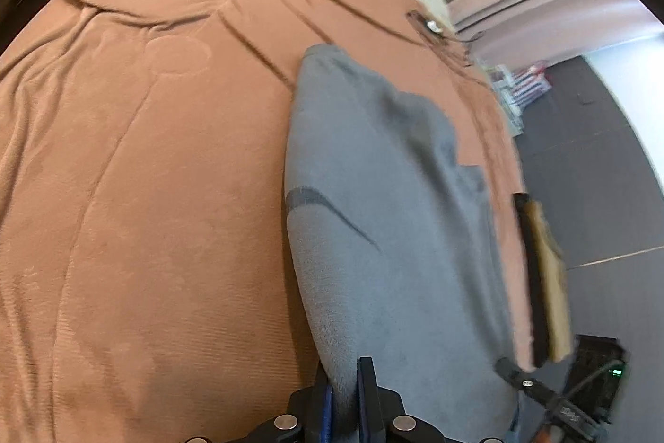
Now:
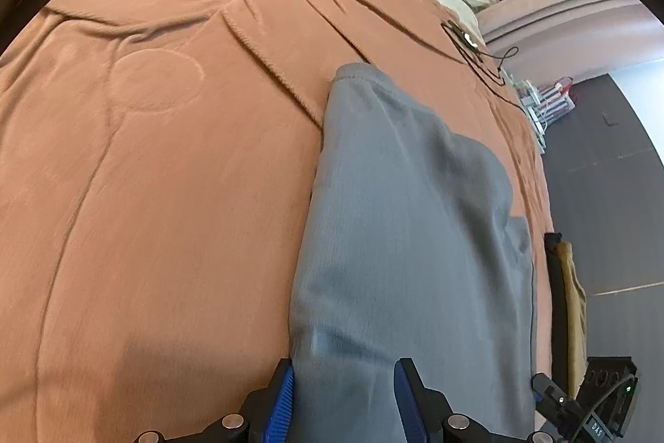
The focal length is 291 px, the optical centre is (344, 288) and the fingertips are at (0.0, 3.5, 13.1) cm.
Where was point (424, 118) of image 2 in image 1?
[373, 80]
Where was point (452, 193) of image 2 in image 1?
[400, 132]
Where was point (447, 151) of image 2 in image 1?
[394, 103]
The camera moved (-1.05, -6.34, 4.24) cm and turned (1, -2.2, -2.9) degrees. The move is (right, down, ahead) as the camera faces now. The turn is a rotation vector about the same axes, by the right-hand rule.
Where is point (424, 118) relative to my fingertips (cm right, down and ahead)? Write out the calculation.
In image 1: (373, 80)
Lens distortion: significant, but it mostly cancels in the depth
Corrected for the turn = (373, 80) rotated by (-1, 2.2, 2.9) degrees = (394, 89)
Shift in x = 394 − 424 = -30 px
Pixels from centre = 394 − 344 = 50 px
Depth = (focal length × move right − pixels from centre × move ahead) / shift = (291 × (-1.05) − 50 × 4.24) / (-30) = (-305.55 − 212) / (-30) = -517.55 / (-30) = 17.3 cm
Right of the camera ≈ 5.6 cm
Down from the camera ≈ -12.0 cm
Offset = (right, down, depth) − fingertips = (5.6, -12.0, 17.3) − (0.0, 3.5, 13.1) = (5.6, -15.5, 4.2) cm
Would closing now pinch that exact spot? no
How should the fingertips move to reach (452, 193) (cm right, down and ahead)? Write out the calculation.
In image 1: (400, 132)
Lens distortion: too large to triangulate
Estimated depth ≈ 19.1 cm
Right of the camera ≈ 7.8 cm
Down from the camera ≈ -6.9 cm
Offset = (right, down, depth) − fingertips = (7.8, -6.9, 19.1) − (0.0, 3.5, 13.1) = (7.8, -10.4, 6.0) cm
Would closing now pinch that exact spot? no
